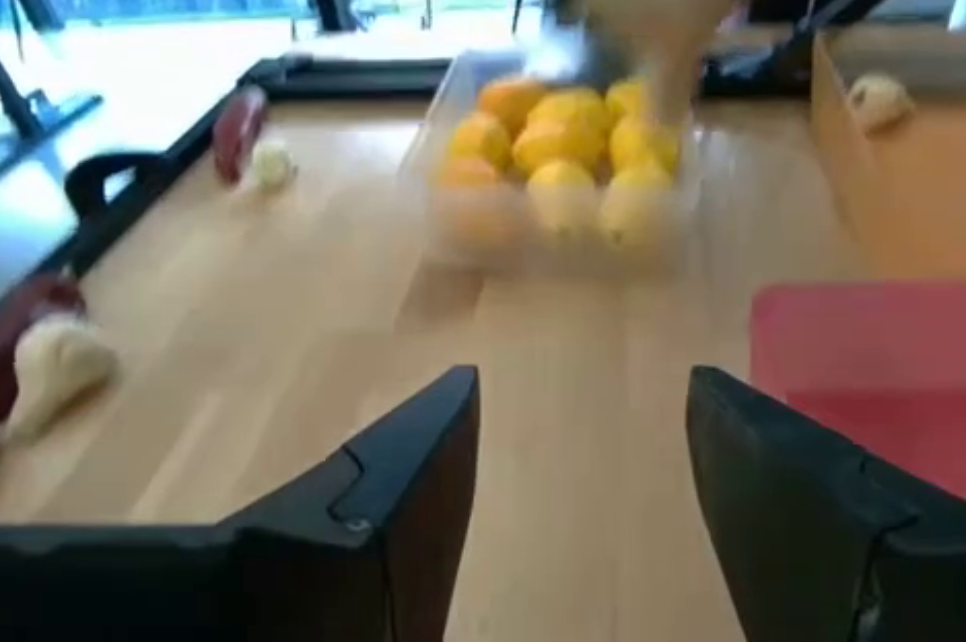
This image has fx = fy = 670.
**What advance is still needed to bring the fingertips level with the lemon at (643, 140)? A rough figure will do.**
around 38 cm

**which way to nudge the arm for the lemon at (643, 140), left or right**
right

